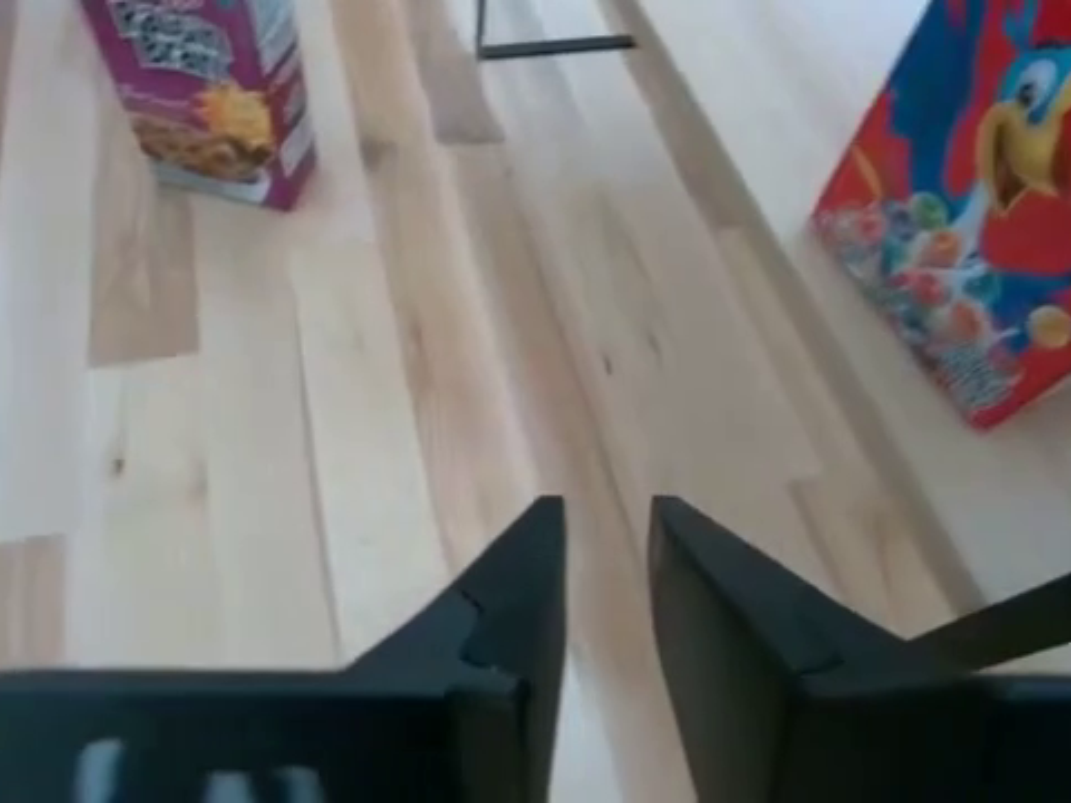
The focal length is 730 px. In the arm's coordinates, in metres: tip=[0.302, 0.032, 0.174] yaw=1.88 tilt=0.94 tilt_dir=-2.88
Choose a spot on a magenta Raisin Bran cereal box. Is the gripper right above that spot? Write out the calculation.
Magenta Raisin Bran cereal box: at (199, 54)
Where the gripper would land: (535, 733)
Gap right in the image ≈ -0.148 m
Gap up in the image ≈ 0.239 m
Image right, in the arm's axes = (cos(yaw), sin(yaw)) = (cos(1.88), sin(1.88)) = (-0.304, 0.953)
Image up, in the arm's axes = (-sin(yaw), cos(yaw)) = (-0.953, -0.304)
Move = gap right × image right + gap up × image up = -0.148 × (-0.304, 0.953) + 0.239 × (-0.953, -0.304) = (-0.183, -0.214) m
Goal = tip + move = (0.302, 0.032) + (-0.183, -0.214) = (0.119, -0.182) m
Distance to move = √((-0.183)² + (-0.214)²) = 0.282 m
Lined up (within 0.02 m)? 0.282 ≥ 0.02, so no
